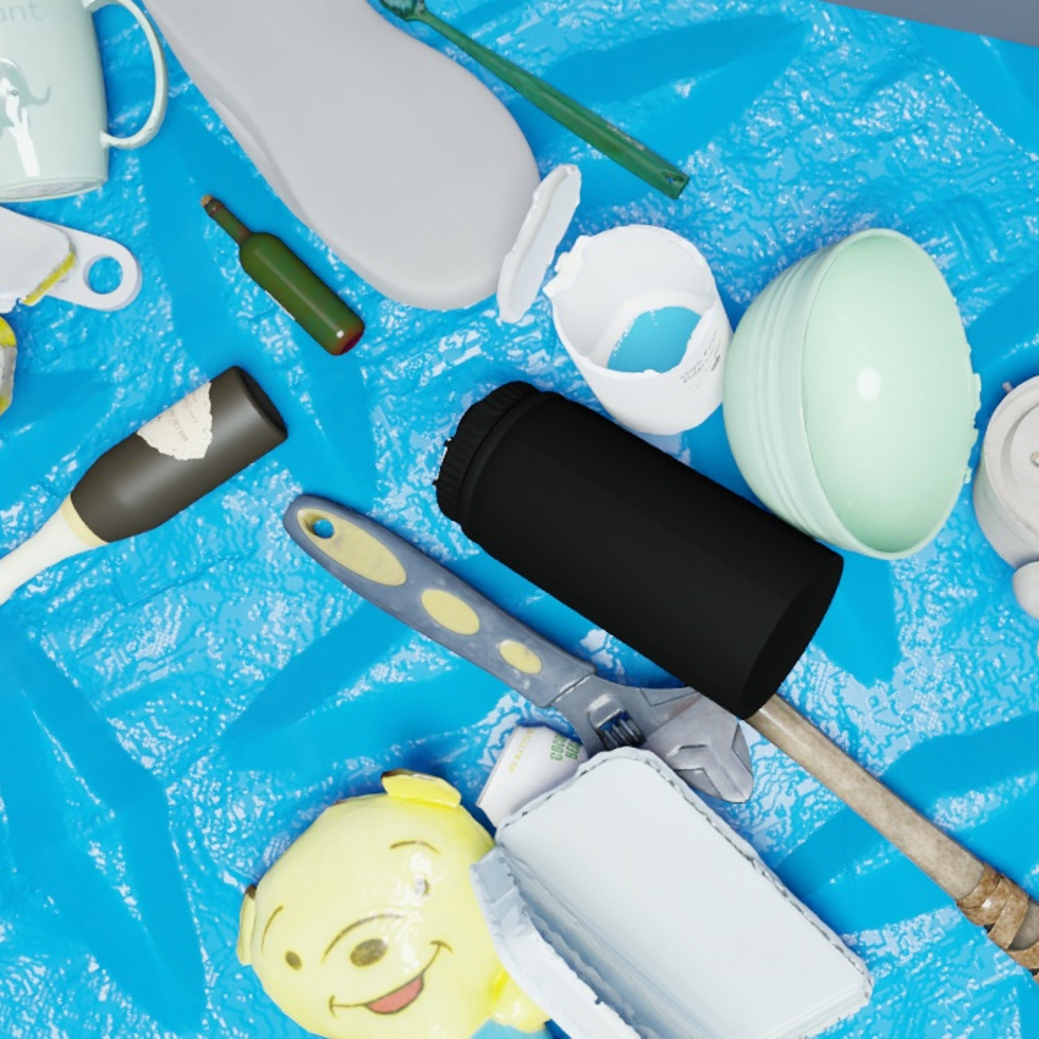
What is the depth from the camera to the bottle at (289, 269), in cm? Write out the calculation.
Opposite edges: (203, 196), (355, 345)
Actual span across the line of sight ≈ 10.8 cm
Span in the image = sqrt((355 - 203)^2 + (345 - 196)^2) = 213 px
Focal length ≈ 1320 px
Distance = focal length * actual span / span in the image = 1320 * 10.8 / 213 = 66.9 cm
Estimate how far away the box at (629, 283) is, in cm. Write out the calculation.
Opposite edges: (521, 224), (721, 398)
Actual span across the line of sight ≈ 12.1 cm
Span in the image = sqrt((721 - 521)^2 + (398 - 224)^2) = 265 px
Distance = focal length * actual span / span in the image = 1320 * 12.1 / 265 = 60.3 cm
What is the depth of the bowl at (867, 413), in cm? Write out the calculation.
Opposite edges: (869, 228), (867, 556)
Actual span across the line of sight ≈ 15.5 cm
Span in the image = sqrt((869 - 867)^2 + (556 - 228)^2) = 328 px
Distance = focal length * actual span / span in the image = 1320 * 15.5 / 328 = 62.4 cm
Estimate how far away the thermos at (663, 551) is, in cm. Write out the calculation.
Opposite edges: (455, 428), (809, 645)
Actual span across the line of sight ≈ 19.5 cm
Span in the image = sqrt((809 - 455)^2 + (645 - 428)^2) = 415 px
Distance = focal length * actual span / span in the image = 1320 * 19.5 / 415 = 62.0 cm
